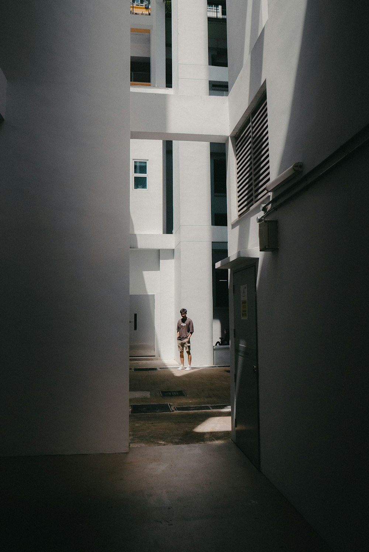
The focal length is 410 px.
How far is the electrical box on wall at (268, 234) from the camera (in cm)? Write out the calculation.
Opposite edges: (267, 220), (268, 251)
Real size ≈ 31.5 cm
Size in the image = √((268 - 267)² + (251 - 220)²) = 31 px
Distance = focal length × real size / size in the image = 410 × 31.5 / 31 = 416.6 cm
